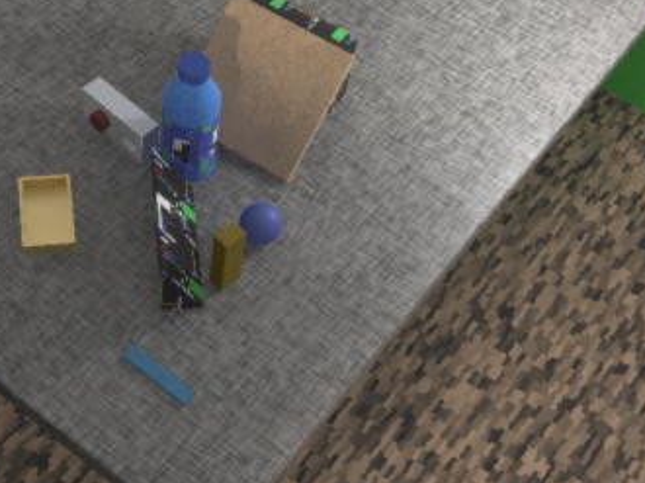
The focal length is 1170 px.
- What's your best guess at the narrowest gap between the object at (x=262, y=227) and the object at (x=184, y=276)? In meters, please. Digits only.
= 0.043
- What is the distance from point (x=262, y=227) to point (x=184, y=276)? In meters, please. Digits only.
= 0.093
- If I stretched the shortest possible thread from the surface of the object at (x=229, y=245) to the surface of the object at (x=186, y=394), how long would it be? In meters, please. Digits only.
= 0.099
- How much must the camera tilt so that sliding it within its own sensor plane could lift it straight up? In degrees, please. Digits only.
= 56
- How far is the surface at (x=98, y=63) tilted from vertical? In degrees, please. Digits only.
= 90
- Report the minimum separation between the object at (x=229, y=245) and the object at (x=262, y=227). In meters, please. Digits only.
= 0.027
